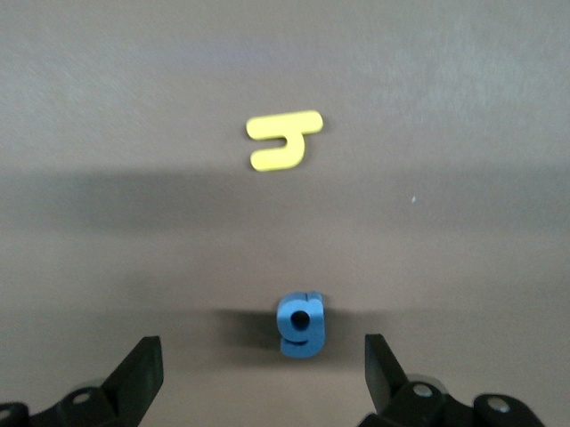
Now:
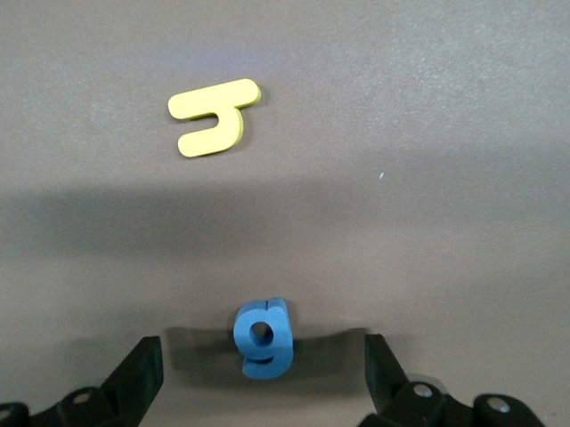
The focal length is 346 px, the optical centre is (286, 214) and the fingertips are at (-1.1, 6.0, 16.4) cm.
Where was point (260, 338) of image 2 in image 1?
[299, 323]
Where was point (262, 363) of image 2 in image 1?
[298, 344]
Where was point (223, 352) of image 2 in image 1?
[265, 330]
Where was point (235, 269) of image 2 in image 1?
[282, 265]
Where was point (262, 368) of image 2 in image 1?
[297, 349]
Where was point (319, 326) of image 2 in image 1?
[350, 314]
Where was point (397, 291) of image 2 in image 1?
[420, 286]
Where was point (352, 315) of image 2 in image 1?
[378, 306]
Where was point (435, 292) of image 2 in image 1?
[453, 288]
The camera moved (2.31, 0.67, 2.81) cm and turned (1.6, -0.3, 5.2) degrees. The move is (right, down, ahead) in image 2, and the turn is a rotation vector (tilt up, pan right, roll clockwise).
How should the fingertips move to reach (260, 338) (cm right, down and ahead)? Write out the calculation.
Same point in image 1: (299, 323)
Lens distortion: small
With the camera's turn undone = (299, 323) rotated by (-1.6, 0.3, -5.2) degrees = (311, 332)
Disparity in x = 311 - 260 = 51 px
Pixels from centre = 311 - 286 = 25 px
Depth = (focal length * move right - pixels from centre * move ahead) / disparity = (346 * 2.31 - 25 * 2.81) / 51 = (799.26 - 70.25) / 51 = 729.01 / 51 = 14.3 cm
Right of the camera = (x - centre x) * depth / focal length = (260 - 286) * 14.3 / 346 = -1.1 cm
Down from the camera = (y - centre y) * depth / focal length = (338 - 214) * 14.3 / 346 = 5.1 cm
Offset = (right, down, depth) - fingertips = (-1.1, 5.1, 14.3) - (-1.1, 6.0, 16.4) = (0.0, -0.9, -2.1) cm
Between the fingers? maybe
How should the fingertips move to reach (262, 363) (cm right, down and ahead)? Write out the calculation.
Same point in image 1: (298, 344)
Lens distortion: small
With the camera's turn undone = (298, 344) rotated by (-1.6, 0.3, -5.2) degrees = (312, 353)
Disparity in x = 312 - 262 = 50 px
Pixels from centre = 312 - 286 = 26 px
Depth = (focal length * move right - pixels from centre * move ahead) / disparity = (346 * 2.31 - 26 * 2.81) / 50 = (799.26 - 73.06) / 50 = 726.2 / 50 = 14.5 cm
Right of the camera = (x - centre x) * depth / focal length = (262 - 286) * 14.5 / 346 = -1.0 cm
Down from the camera = (y - centre y) * depth / focal length = (363 - 214) * 14.5 / 346 = 6.2 cm
Offset = (right, down, depth) - fingertips = (-1.0, 6.2, 14.5) - (-1.1, 6.0, 16.4) = (0.1, 0.2, -1.9) cm
Between the fingers? yes
